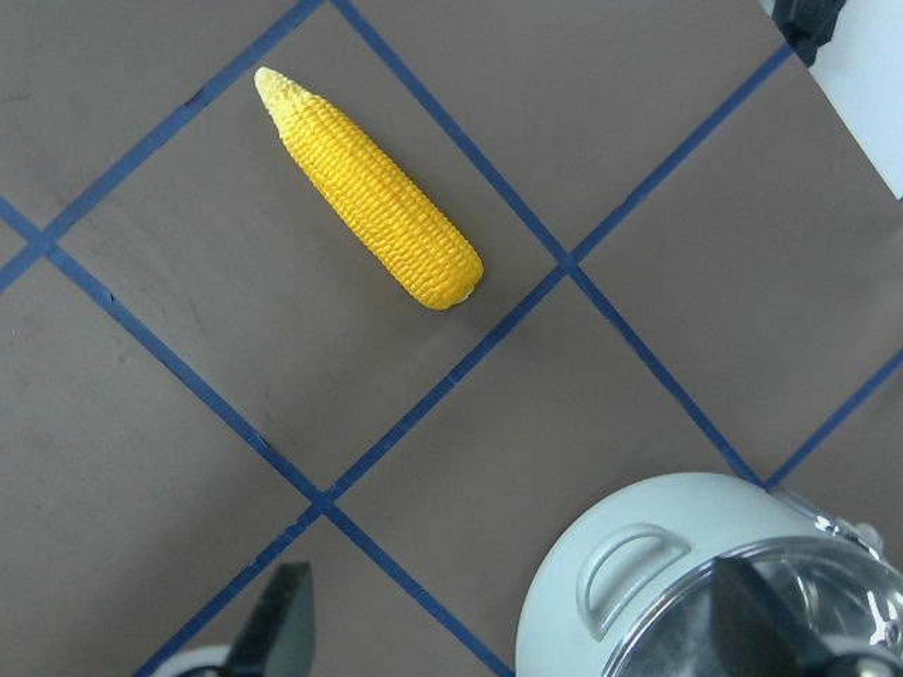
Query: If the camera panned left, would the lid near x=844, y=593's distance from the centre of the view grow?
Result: yes
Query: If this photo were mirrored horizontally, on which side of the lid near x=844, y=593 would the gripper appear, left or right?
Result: right
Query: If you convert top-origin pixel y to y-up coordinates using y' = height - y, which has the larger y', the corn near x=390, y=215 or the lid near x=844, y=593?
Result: the corn
